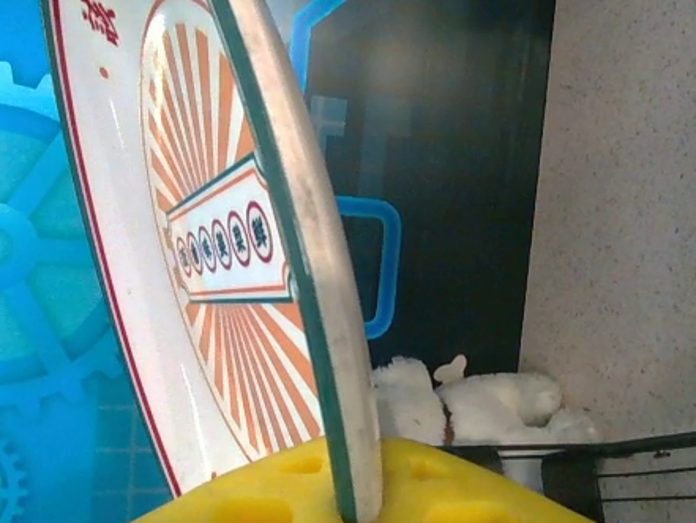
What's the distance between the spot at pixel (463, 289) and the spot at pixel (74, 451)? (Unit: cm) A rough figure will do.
38 centimetres.
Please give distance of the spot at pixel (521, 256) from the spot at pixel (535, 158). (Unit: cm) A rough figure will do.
10 centimetres.
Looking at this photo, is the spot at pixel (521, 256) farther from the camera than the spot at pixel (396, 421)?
Yep.
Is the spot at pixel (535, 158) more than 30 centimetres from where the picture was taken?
Yep.
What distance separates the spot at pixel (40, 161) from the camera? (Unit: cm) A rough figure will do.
49 centimetres.
